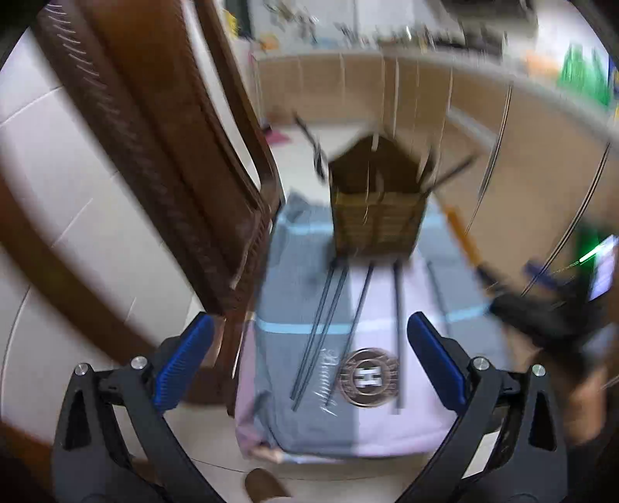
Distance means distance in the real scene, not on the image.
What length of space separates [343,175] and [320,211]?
0.499 ft

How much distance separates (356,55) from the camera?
153.6 cm

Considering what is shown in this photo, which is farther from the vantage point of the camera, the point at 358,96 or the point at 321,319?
the point at 358,96

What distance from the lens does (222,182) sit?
275 mm

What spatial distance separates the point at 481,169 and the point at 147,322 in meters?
1.256

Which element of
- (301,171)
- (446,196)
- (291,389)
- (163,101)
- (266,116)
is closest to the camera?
(163,101)

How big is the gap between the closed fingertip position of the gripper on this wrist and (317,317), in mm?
211

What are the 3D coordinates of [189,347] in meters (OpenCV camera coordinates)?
(-0.051, 0.043, 0.084)

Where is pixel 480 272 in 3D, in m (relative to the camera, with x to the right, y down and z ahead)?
(0.166, 0.026, 0.188)

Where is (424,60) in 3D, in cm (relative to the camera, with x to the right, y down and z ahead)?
(63.2, -102.1, 89.3)

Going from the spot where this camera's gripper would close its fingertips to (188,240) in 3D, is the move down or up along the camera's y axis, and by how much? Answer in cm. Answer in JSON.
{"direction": "up", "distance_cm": 3.9}

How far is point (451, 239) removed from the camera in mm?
388

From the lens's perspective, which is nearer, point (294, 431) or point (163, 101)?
point (163, 101)

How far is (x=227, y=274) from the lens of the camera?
0.266 metres

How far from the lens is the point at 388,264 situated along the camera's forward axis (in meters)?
0.378

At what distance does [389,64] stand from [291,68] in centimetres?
84.4

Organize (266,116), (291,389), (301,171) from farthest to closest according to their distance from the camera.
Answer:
1. (266,116)
2. (301,171)
3. (291,389)

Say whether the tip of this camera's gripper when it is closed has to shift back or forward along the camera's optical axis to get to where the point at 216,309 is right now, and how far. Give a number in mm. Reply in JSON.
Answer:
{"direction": "forward", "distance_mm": 106}

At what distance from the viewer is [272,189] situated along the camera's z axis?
42.7 centimetres

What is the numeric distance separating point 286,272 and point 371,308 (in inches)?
5.95

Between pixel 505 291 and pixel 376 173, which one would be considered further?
pixel 376 173

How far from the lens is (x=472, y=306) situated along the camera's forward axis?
0.292 meters

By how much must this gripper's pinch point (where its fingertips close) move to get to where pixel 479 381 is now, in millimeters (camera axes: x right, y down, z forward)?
(58, 12, -75)

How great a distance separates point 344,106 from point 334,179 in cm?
199.6

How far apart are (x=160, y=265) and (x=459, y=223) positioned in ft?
2.811

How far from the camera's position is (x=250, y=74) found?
146.2 centimetres

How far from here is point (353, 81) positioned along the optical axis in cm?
172.9
